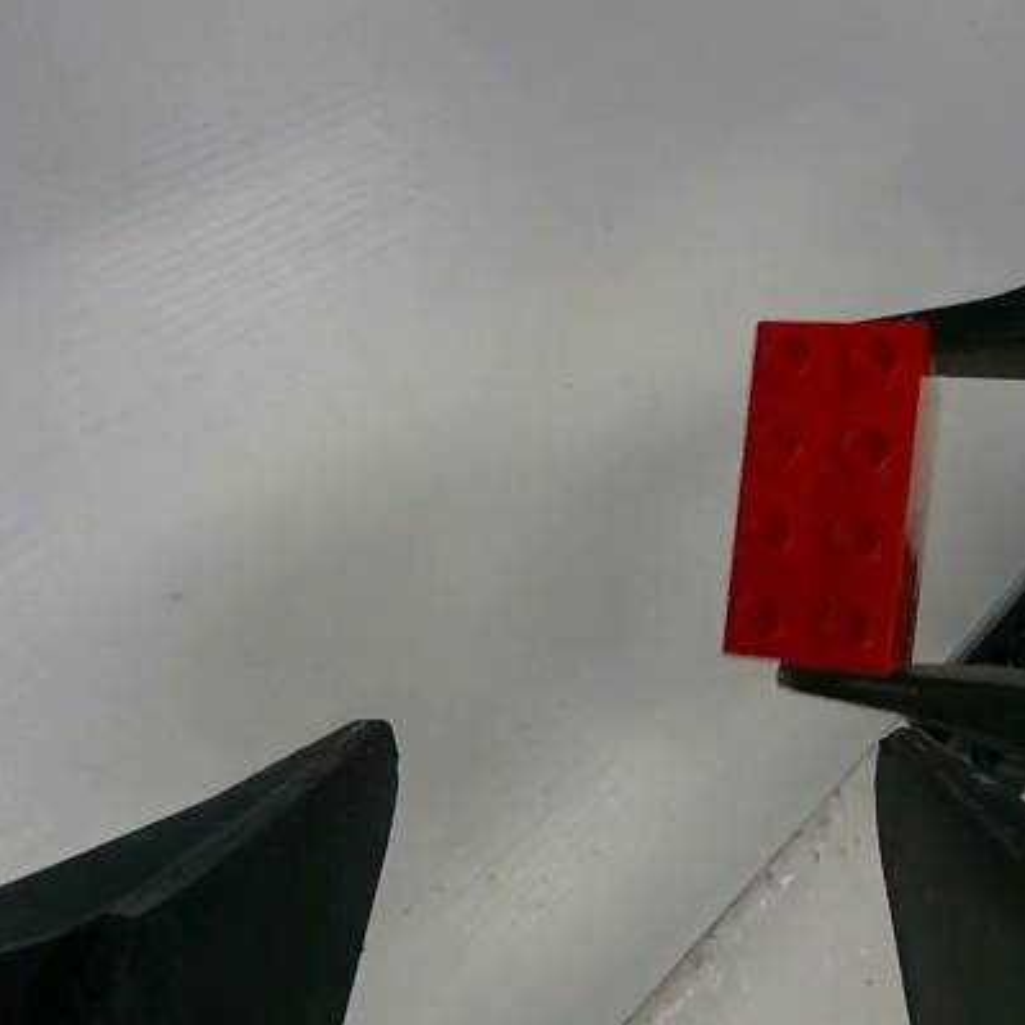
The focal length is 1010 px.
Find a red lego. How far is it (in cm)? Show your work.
Position in the image: (833, 494)
Edges: (815, 666), (851, 324)
Apparent size = √((851 − 815)² + (666 − 324)²) = 344 px
Actual size ≈ 6.3 cm
Depth = focal length × actual size ÷ apparent size = 1010 × 6.3 ÷ 344 = 18.5 cm
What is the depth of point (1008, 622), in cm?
57.5
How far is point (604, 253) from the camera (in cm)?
37.7
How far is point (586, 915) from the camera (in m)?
0.416
